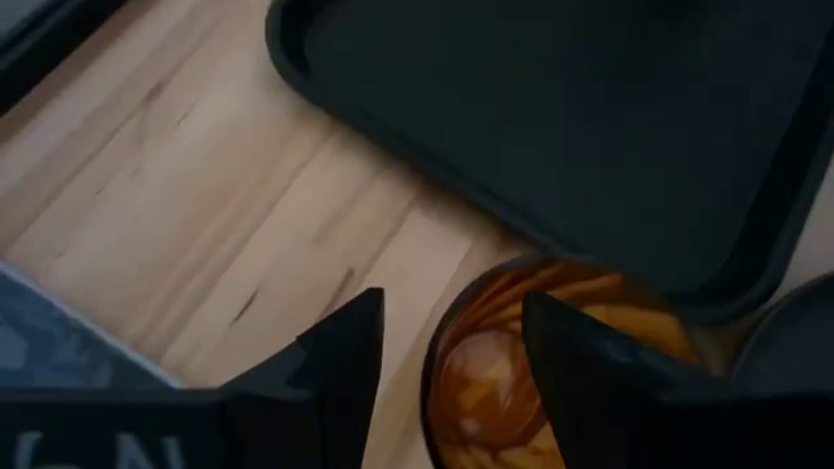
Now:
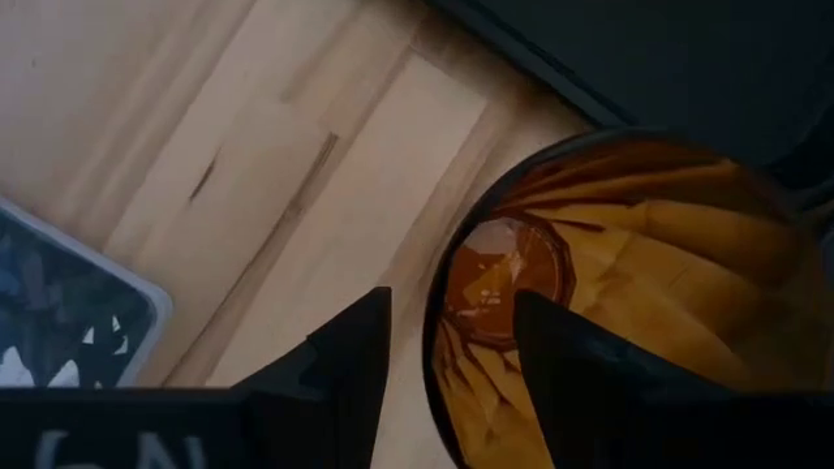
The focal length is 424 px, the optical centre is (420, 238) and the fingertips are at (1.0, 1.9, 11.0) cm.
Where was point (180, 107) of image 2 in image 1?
[235, 250]
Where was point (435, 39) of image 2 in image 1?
[429, 199]
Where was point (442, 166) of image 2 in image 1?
[437, 292]
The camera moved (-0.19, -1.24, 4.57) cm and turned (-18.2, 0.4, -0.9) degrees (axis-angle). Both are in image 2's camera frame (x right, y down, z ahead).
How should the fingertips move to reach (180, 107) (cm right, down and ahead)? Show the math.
Same point in image 1: (235, 250)
Lens distortion: small
With the camera's turn undone = (235, 250) rotated by (18.2, -0.4, 0.9) degrees = (224, 108)
Shift in x = 224 - 180 = 44 px
Pixels from centre = 224 - 420 = -196 px
Depth = (focal length * move right - pixels from centre * move ahead) / shift = (424 * (-0.19) - (-196) * 4.57) / 44 = (-80.56 - (-895.72)) / 44 = 815.16 / 44 = 18.5 cm
Right of the camera: about -10.6 cm
Down from the camera: about -5.8 cm
From the fingertips = (right, down, depth) - fingertips = (-10.6, -5.8, 18.5) - (1.0, 1.9, 11.0) = (-11.6, -7.7, 7.5) cm
Would the fingertips close on that exact spot? no
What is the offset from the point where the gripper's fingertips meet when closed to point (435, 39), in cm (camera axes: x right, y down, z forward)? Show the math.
Same point in image 1: (429, 199)
Lens distortion: small, but there's too little parallax to triangulate reliably
Depth: about 19.1 cm
Right of the camera = (x - centre x) * depth / focal length = (435 - 420) * 19.1 / 424 = 0.7 cm
Down from the camera = (y - centre y) * depth / focal length = (39 - 238) * 19.1 / 424 = -9.0 cm
From the fingertips = (right, down, depth) - fingertips = (0.7, -9.0, 19.1) - (1.0, 1.9, 11.0) = (-0.3, -10.9, 8.1) cm
Would the fingertips close on that exact spot? no
